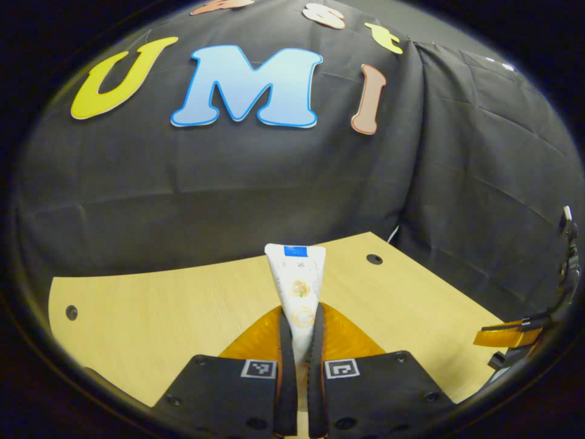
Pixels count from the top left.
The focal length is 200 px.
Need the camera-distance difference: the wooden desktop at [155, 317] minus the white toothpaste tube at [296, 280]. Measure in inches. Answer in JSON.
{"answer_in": 5}

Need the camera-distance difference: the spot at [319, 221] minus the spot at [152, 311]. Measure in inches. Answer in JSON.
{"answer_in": 19}

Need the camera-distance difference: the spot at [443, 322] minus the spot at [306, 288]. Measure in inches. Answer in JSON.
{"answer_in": 7}

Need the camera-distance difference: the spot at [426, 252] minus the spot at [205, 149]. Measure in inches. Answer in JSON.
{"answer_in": 17}

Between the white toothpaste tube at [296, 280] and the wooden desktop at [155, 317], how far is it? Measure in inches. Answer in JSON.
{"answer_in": 14}

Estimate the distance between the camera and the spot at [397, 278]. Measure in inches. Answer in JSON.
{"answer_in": 19}

